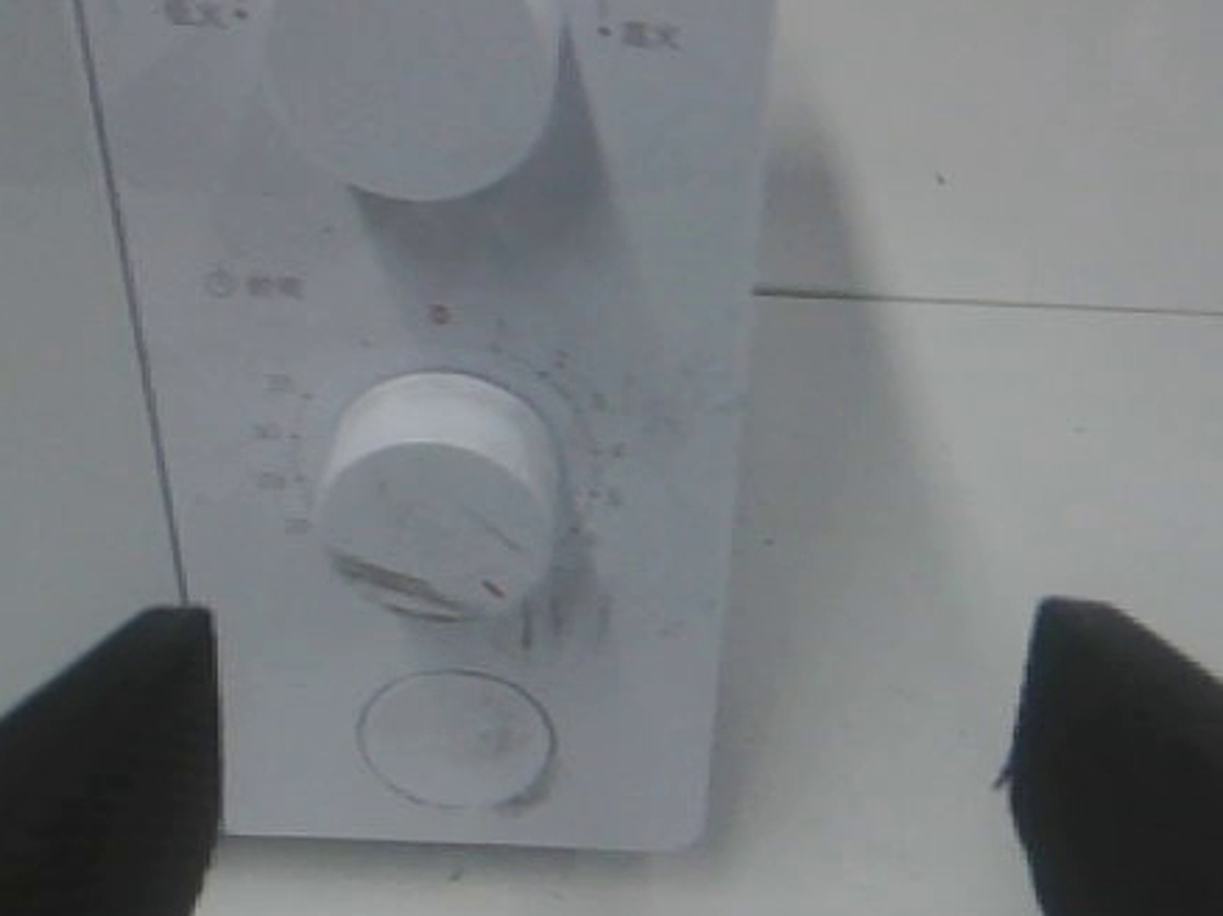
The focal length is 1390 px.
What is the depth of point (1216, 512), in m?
0.41
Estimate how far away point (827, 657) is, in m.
0.35
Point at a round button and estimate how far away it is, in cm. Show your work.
Pixel: (456, 738)
Endpoints: (361, 740), (554, 740)
Size in the image = 554 - 361 = 193 px
Physical size ≈ 3.6 cm
Depth = focal length * physical size / size in the image = 1390 * 3.6 / 193 = 25.9 cm
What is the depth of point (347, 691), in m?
0.26
